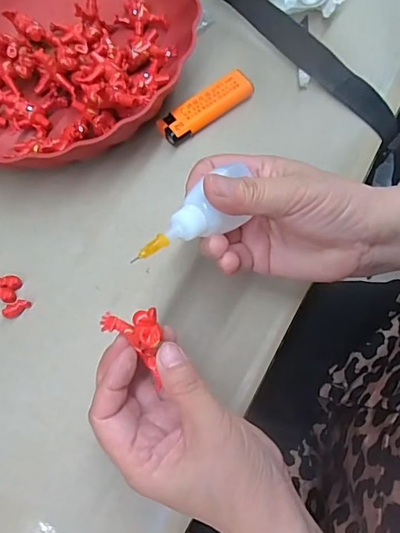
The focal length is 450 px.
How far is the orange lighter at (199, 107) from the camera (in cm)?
35.2
